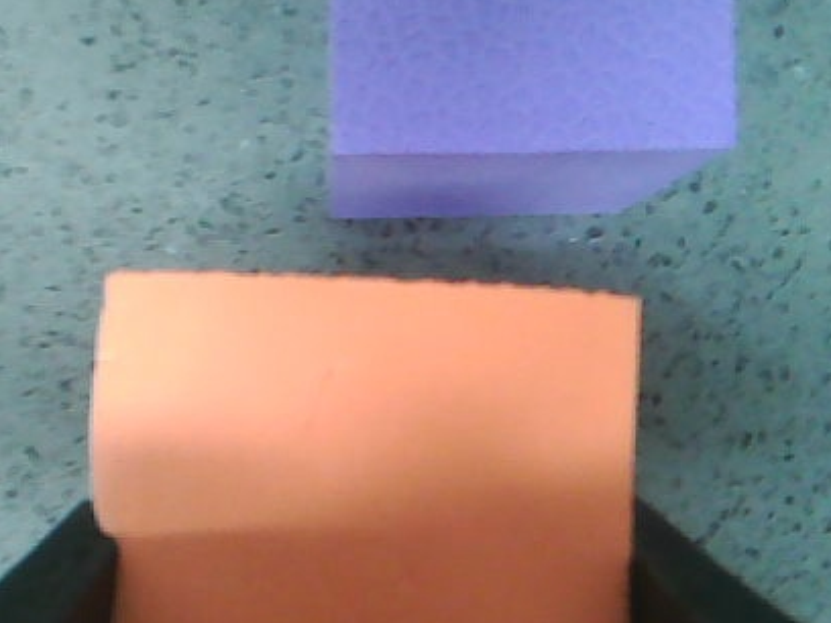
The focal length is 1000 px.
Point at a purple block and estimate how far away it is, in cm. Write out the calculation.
Pixel: (532, 43)
Opposite edges: (330, 54), (734, 54)
Apparent size = 734 - 330 = 404 px
True size ≈ 6.0 cm
Depth = focal length × true size / apparent size = 1000 × 6.0 / 404 = 14.9 cm
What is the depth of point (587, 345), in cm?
10.4
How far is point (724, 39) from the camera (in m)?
0.149
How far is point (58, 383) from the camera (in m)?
0.205
